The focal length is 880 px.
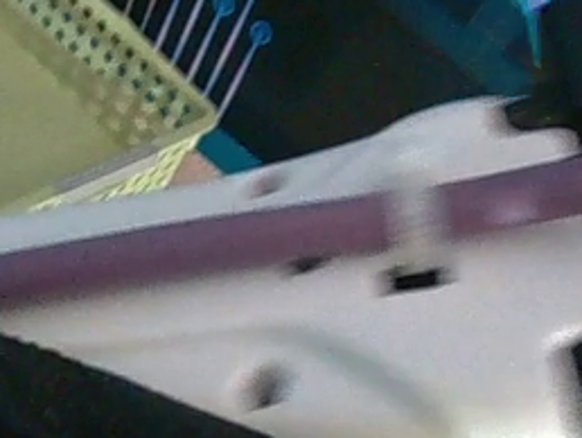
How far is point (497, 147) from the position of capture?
0.120 m

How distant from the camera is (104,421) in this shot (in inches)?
3.73

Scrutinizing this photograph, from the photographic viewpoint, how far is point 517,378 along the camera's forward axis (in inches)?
3.78

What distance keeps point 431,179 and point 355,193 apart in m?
0.010

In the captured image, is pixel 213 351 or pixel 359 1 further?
pixel 359 1

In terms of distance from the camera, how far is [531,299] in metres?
0.103

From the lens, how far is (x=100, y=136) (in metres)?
0.641

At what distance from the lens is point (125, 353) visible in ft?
0.360

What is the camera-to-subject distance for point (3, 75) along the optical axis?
64.2 centimetres

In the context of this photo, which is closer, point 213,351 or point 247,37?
point 213,351

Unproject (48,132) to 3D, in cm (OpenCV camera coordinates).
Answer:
(-17.0, -6.1, 62.3)

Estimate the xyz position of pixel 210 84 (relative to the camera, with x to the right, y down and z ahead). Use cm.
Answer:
(-6.3, -10.7, 70.5)

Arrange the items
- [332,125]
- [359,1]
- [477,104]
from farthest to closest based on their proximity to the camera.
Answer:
[332,125], [359,1], [477,104]

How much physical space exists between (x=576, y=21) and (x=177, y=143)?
1.441 feet

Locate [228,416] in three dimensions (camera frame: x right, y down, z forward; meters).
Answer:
(-0.007, 0.023, 0.103)

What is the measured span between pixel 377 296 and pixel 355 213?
11mm

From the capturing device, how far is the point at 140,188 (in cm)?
59.2

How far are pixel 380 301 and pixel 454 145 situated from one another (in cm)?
2.8

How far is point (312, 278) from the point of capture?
11.1 cm

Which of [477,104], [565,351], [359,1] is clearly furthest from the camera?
[359,1]

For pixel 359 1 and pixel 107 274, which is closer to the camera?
pixel 107 274
